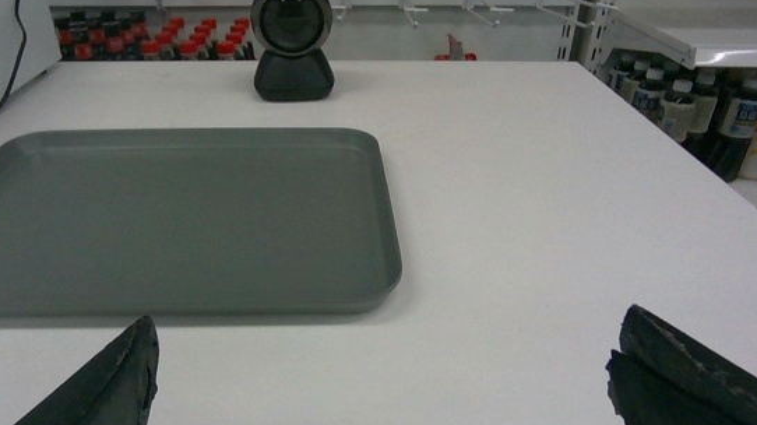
[request] If we only count the gripper's forward direction, how far is the tray at (233, 220) from the fingertips? Use cm. Round it.
[reply] 29 centimeters
[request] how much to nudge the hand left or right for the tray at (233, 220)
Use cm. Round it.
[reply] Left by 9 centimeters
